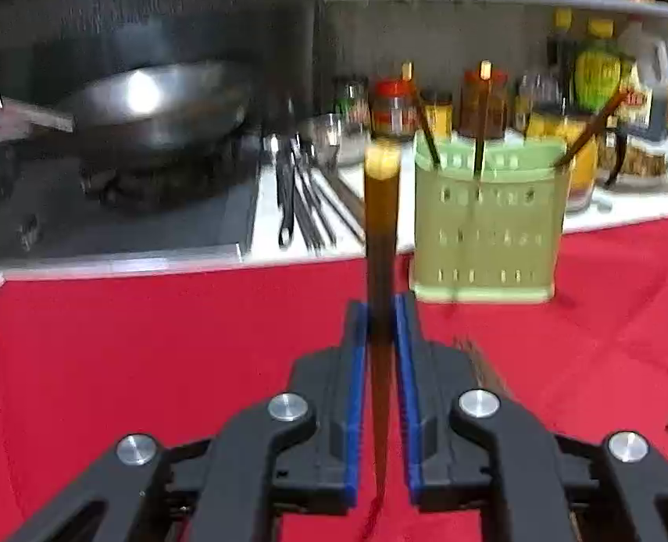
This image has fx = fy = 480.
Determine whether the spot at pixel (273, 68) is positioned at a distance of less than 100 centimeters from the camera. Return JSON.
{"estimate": true}

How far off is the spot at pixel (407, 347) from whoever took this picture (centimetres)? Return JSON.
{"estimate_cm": 9.9}

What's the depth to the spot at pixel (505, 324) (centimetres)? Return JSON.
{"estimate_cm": 40.5}

